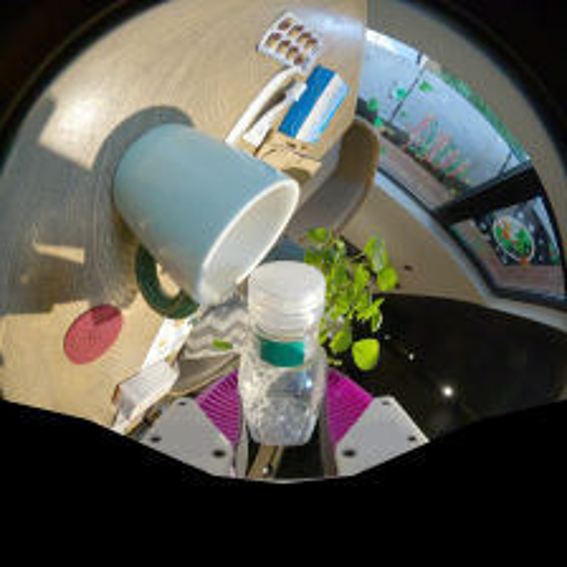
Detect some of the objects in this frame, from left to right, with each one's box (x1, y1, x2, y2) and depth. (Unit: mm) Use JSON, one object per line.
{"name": "white small box", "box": [114, 362, 177, 420], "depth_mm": 341}
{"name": "light blue mug", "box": [114, 124, 299, 319], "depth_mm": 82}
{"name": "beige chair", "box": [170, 352, 240, 397], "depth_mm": 1217}
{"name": "gray zigzag cushion", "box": [180, 294, 248, 359], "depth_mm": 1175}
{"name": "beige chair", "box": [284, 119, 380, 243], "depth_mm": 1322}

